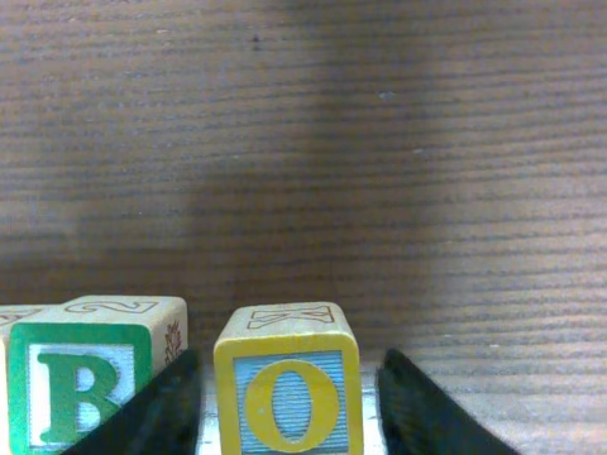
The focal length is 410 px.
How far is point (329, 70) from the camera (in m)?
0.111
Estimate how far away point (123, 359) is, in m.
0.084
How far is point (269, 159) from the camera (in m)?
0.112
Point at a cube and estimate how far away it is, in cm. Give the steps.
Position in the image: (285, 351)
Edge pixels: (217, 381), (360, 377)
Apparent span = √((360 − 217)² + (381 − 377)²) = 143 px
True span ≈ 2.9 cm
Distance from the camera = focal length × true span / apparent span = 410 × 2.9 / 143 = 8.3 cm
